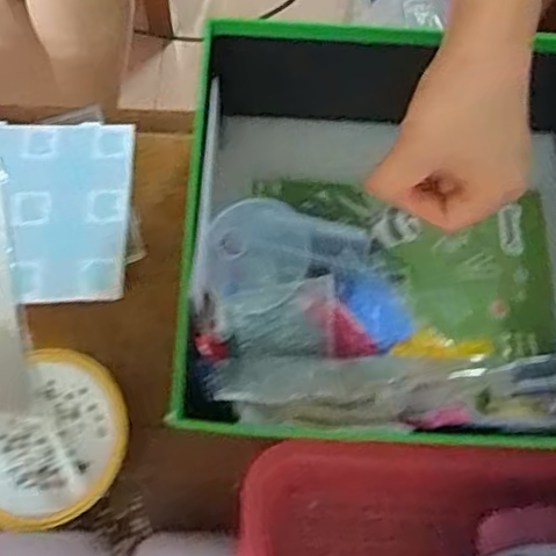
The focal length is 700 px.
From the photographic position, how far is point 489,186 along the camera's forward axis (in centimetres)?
33.7

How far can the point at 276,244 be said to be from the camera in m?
0.464

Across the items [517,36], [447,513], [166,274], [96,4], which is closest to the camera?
[517,36]

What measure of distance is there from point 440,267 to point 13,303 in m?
0.307

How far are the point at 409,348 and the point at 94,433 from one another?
21.8cm

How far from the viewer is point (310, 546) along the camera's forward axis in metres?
0.481

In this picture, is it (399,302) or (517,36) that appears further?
(399,302)

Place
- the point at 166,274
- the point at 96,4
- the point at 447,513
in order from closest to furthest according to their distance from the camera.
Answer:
the point at 447,513, the point at 166,274, the point at 96,4

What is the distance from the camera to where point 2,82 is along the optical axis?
54.69 inches

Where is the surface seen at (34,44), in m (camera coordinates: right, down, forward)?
(-0.498, -0.477, 1.381)

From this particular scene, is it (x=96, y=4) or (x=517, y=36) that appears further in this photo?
(x=96, y=4)

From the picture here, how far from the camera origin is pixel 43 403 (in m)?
0.484

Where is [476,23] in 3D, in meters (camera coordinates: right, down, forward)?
(0.088, -0.113, 0.301)

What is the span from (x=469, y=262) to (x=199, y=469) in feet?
0.788

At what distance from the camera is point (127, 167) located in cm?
52.6

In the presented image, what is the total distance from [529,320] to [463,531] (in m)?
0.148

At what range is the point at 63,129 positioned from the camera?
0.539m

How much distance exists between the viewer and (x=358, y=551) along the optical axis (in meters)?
0.487

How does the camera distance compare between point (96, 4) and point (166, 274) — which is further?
point (96, 4)

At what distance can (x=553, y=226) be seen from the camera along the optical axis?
53.1cm

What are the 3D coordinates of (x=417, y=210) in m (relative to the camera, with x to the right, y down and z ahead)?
(0.073, -0.036, 0.368)

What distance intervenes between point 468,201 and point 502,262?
0.639ft

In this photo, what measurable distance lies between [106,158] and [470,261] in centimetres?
28.4
